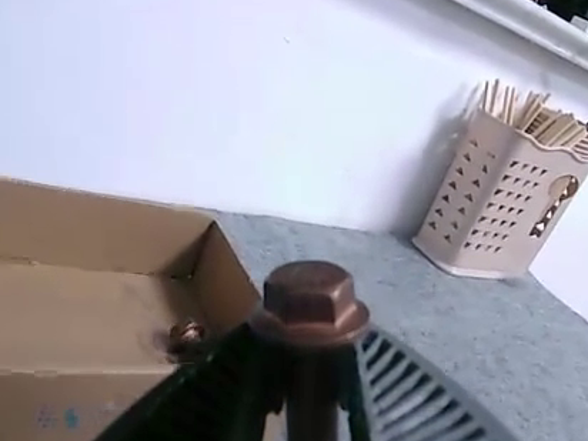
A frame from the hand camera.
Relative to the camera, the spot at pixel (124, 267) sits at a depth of 42.6cm.
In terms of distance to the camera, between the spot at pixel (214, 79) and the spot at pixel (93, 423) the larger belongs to the spot at pixel (214, 79).
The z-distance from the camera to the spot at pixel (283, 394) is 11.6cm.
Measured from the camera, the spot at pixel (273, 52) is 56.4cm away.
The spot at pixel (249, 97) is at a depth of 57.1cm.
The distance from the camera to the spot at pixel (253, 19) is 54.2cm.
